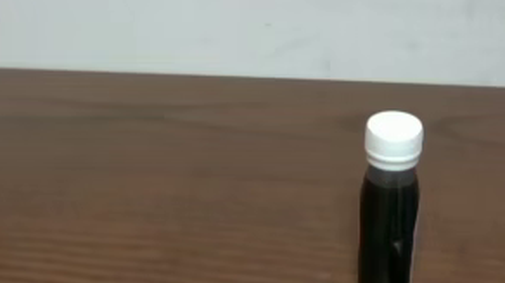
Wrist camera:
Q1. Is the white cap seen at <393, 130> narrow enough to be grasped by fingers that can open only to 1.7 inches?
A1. yes

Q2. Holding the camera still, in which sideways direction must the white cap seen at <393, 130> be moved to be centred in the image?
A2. left

